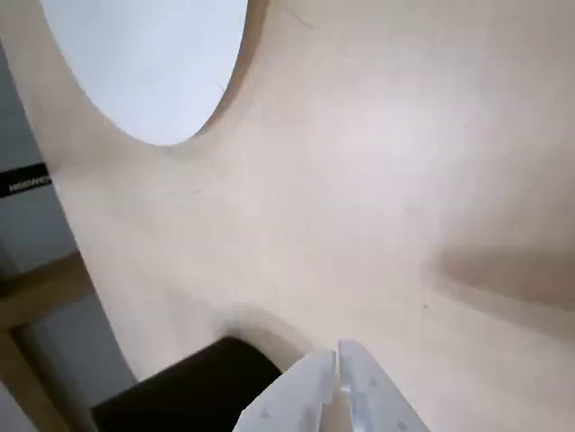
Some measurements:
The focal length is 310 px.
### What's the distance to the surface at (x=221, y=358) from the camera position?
17.6 cm.

